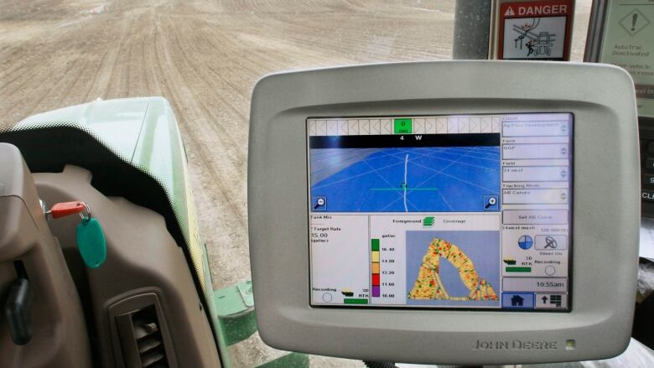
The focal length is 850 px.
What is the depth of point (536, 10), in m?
0.840
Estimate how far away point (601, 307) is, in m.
0.707
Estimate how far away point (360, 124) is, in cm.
71.8
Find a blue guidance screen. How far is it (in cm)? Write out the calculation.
Location: (440, 211)
Endpoints: (309, 211), (571, 211)
Span in pixels = 571 - 309 = 262 px
True span ≈ 22.1 cm
Distance = focal length × true span / span in pixels = 850 × 22.1 / 262 = 71.7 cm
